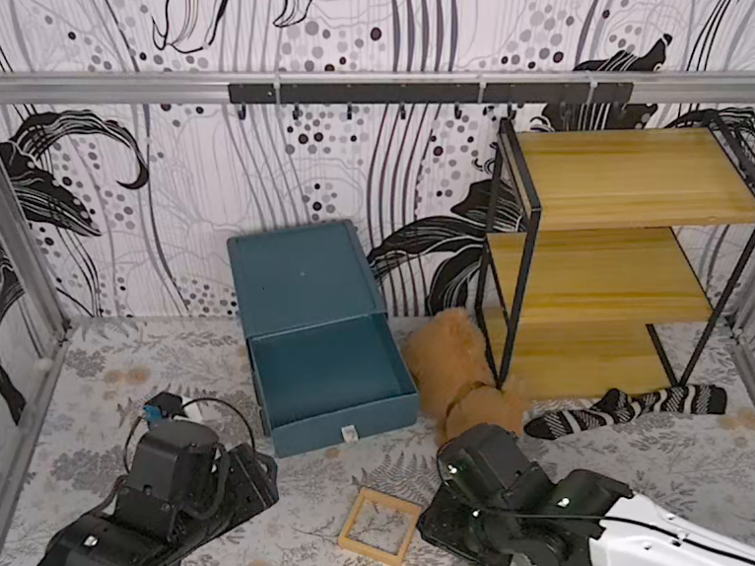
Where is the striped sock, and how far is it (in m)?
(612, 405), 1.099 m
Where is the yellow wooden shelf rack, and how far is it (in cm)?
(612, 259), 108.5 cm
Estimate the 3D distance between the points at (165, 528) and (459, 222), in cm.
73.8
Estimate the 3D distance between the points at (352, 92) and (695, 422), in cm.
69.8
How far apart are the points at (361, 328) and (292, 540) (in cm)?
30.6
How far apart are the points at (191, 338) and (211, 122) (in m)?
0.366
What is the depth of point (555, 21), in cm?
89.4
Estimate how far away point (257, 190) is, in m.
1.083
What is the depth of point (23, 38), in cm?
90.5
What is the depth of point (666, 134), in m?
1.018
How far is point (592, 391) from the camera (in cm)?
112.5
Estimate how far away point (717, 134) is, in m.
0.969
